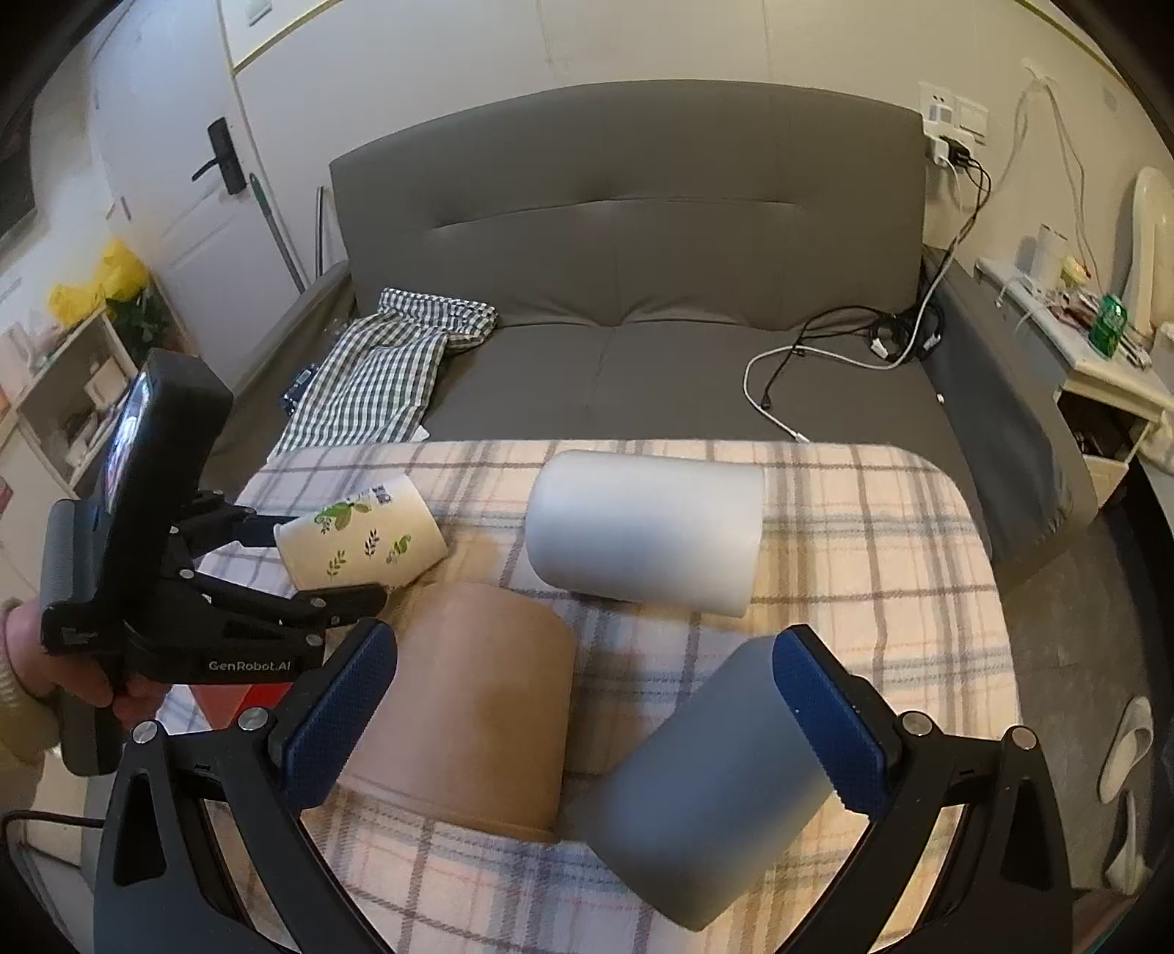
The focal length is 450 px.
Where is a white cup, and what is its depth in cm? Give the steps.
Position in the image: (646, 531)
Endpoints: (526, 515), (761, 542)
Size in the image = sqrt((761 - 526)**2 + (542 - 515)**2) = 237 px
True size ~ 9.9 cm
Depth = focal length * true size / size in the image = 450 * 9.9 / 237 = 18.8 cm
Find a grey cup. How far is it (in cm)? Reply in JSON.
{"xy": [712, 792], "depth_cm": 11.0}
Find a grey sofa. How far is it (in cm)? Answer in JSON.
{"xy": [623, 243], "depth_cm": 68.4}
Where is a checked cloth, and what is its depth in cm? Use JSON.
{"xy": [373, 374], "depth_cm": 68.2}
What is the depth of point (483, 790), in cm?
11.1
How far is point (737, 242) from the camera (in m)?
0.63
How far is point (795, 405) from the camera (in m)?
0.58
